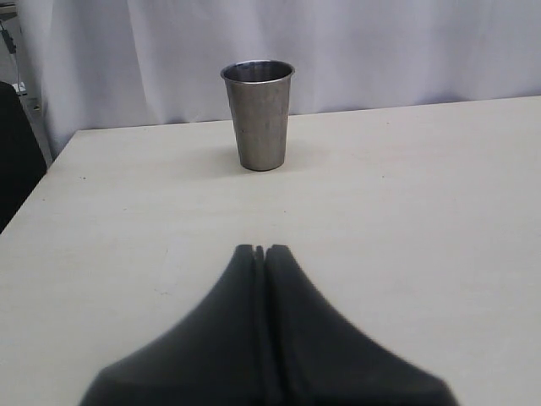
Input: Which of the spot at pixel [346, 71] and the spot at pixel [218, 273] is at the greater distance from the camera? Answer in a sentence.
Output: From the camera's viewpoint, the farther of the spot at pixel [346, 71] and the spot at pixel [218, 273] is the spot at pixel [346, 71].
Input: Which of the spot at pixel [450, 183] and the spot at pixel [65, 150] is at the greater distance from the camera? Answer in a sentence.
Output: From the camera's viewpoint, the farther of the spot at pixel [450, 183] and the spot at pixel [65, 150] is the spot at pixel [65, 150].
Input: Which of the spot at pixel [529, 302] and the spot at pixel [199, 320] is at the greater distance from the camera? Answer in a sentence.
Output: From the camera's viewpoint, the farther of the spot at pixel [529, 302] and the spot at pixel [199, 320] is the spot at pixel [529, 302].
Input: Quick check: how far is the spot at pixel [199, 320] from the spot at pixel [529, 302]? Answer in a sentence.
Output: The vector from the spot at pixel [199, 320] to the spot at pixel [529, 302] has a length of 35.9 centimetres.
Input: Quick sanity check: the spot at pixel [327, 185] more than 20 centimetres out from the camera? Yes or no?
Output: yes
